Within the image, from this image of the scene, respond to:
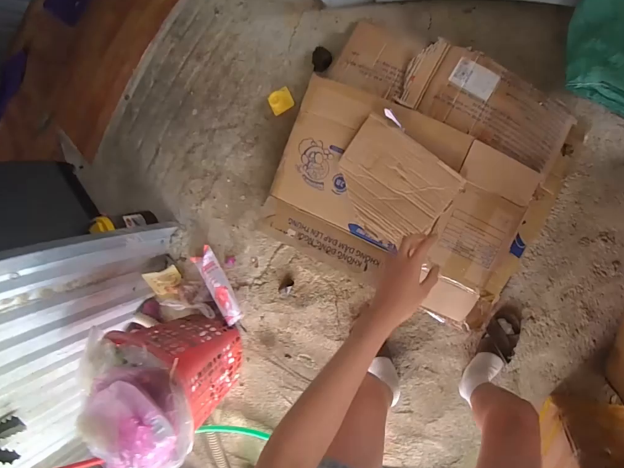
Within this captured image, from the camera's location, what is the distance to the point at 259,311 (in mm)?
1103

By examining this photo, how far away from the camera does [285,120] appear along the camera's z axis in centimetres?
100.4

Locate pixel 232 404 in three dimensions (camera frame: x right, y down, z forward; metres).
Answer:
(-0.287, 0.578, 1.191)

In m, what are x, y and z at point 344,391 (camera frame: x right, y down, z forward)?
(0.036, 0.181, 0.409)

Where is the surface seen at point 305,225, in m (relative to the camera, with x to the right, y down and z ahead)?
(-0.016, -0.019, 0.906)

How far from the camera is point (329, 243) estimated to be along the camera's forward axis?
89.2cm

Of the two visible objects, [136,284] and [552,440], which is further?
[136,284]

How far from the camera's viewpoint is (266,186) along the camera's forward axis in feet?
3.452

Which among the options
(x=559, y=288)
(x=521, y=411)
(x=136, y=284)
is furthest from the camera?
(x=136, y=284)

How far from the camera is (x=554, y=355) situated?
826 millimetres

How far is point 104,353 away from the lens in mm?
821

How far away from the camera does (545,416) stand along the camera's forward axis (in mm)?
787

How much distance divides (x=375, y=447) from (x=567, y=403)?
65.7 centimetres

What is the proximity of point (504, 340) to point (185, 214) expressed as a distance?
3.207ft

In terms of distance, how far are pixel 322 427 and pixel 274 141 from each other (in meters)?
0.805

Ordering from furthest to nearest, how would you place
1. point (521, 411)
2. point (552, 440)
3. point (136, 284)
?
point (136, 284) → point (552, 440) → point (521, 411)

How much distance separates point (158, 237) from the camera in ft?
3.510

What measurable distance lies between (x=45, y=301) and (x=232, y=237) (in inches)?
22.32

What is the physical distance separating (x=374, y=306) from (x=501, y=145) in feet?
1.672

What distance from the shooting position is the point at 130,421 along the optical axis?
2.043 ft

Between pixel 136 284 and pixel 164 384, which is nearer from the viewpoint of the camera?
pixel 164 384

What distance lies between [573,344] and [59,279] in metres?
1.319

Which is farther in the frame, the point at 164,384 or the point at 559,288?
the point at 559,288
